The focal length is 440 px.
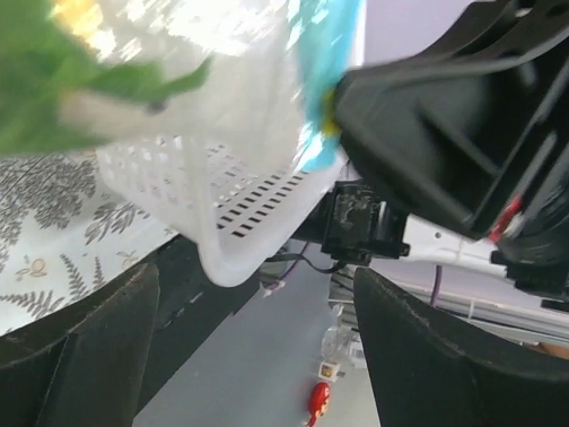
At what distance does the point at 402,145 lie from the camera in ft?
0.522

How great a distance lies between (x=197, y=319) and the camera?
15.88 inches

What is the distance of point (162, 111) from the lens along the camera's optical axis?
0.353 feet

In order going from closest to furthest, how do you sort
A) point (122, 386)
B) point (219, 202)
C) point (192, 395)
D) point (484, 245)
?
point (122, 386)
point (219, 202)
point (192, 395)
point (484, 245)

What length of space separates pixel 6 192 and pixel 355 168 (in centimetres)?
17.2

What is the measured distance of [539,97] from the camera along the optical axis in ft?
0.580

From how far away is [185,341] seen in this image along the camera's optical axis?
1.286 feet

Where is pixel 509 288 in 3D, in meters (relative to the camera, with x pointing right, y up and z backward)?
(0.367, -0.123, -0.738)

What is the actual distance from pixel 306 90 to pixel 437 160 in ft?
0.227

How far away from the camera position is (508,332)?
0.736 metres

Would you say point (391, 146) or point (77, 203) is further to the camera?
point (77, 203)

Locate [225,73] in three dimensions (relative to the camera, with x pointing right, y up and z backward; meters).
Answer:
(-0.015, 0.034, -0.109)

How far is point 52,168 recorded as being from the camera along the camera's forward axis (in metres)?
0.237

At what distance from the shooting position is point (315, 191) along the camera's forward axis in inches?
13.04

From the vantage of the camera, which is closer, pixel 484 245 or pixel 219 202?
pixel 219 202

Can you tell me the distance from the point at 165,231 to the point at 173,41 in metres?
0.259

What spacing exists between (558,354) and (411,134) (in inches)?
28.14

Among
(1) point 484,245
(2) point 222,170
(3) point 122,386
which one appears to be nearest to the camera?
(3) point 122,386

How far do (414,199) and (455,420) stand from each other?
0.379ft

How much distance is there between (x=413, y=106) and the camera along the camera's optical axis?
0.512 ft

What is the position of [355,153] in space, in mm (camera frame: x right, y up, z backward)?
(26, 22, -167)

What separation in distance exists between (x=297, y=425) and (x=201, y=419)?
0.386 meters

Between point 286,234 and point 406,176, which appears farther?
point 286,234
